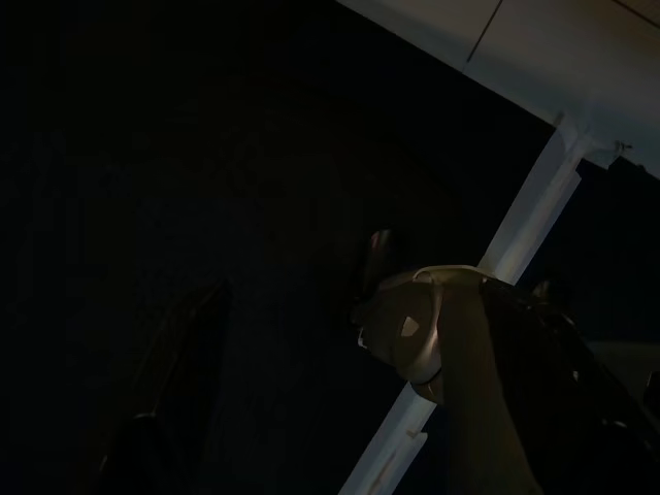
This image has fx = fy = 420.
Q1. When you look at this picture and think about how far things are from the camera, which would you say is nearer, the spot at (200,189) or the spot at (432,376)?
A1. spot at (432,376)

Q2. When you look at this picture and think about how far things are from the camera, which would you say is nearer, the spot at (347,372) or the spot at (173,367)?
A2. spot at (173,367)

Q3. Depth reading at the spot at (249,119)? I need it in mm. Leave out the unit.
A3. 616

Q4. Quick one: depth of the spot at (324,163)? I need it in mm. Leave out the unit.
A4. 628

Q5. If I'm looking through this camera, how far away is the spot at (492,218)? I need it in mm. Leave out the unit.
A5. 651

